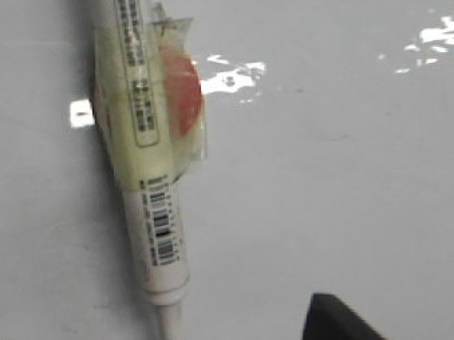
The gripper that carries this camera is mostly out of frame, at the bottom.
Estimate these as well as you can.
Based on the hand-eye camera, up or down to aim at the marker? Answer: Up.
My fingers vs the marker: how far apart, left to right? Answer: Left by 0.003 metres.
